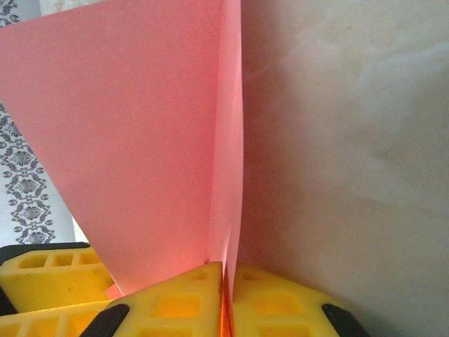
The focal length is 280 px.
Euclidean distance, fingertips → the pink paper @ [114, 84]?
A) 4 cm
B) 8 cm
C) 6 cm
B
